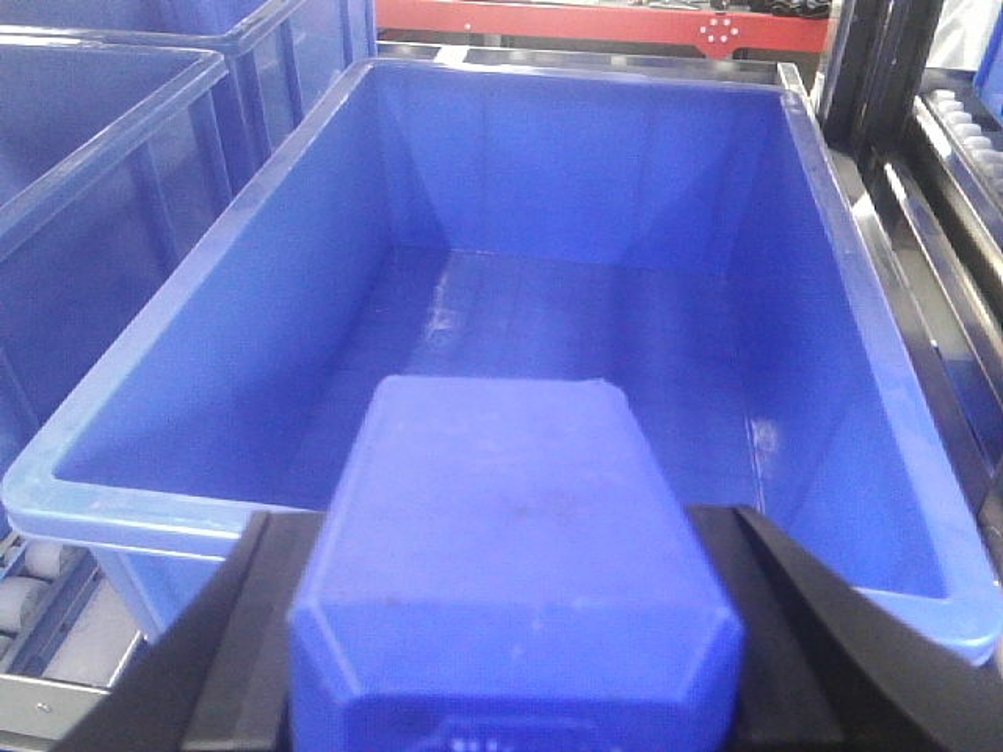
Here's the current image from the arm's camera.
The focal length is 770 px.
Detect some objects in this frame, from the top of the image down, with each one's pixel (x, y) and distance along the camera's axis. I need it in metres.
blue plastic bin: [112, 166], 0.498 m
blue plastic bin: [696, 251], 0.689 m
blue plastic bin: [497, 564], 0.072 m
metal roller conveyor: [66, 636], 0.428 m

